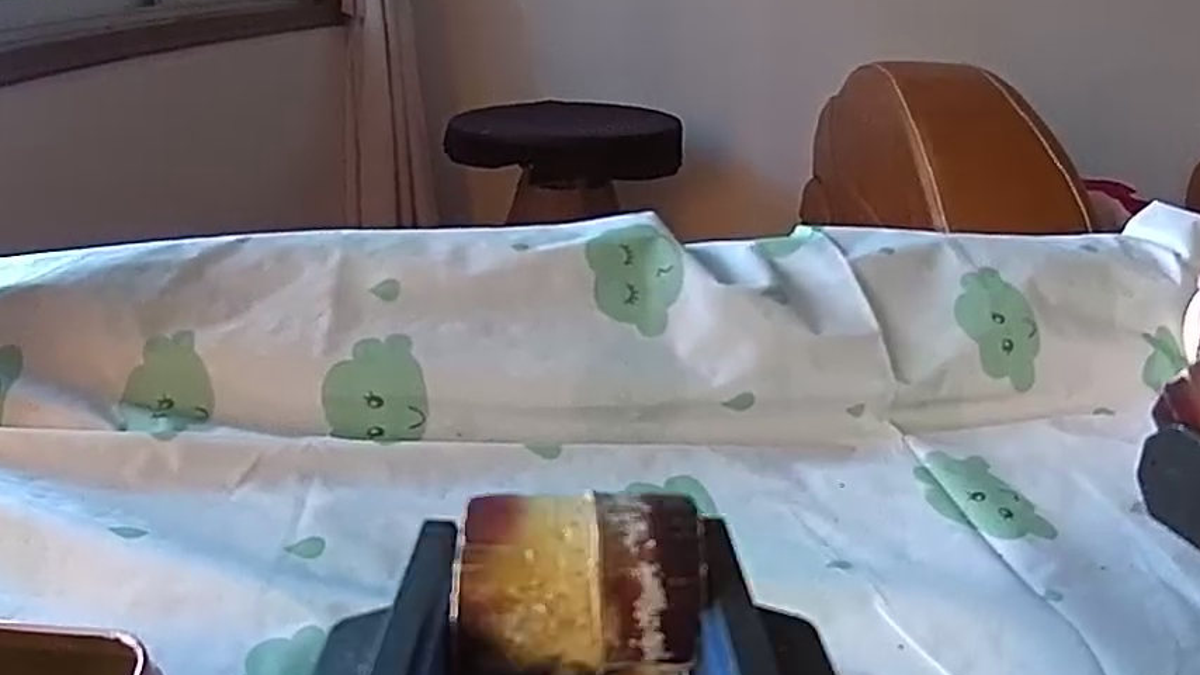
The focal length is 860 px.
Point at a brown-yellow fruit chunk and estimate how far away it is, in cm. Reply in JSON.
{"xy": [576, 626], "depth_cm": 9.5}
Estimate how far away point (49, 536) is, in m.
0.25
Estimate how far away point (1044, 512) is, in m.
0.29
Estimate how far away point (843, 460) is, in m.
0.33
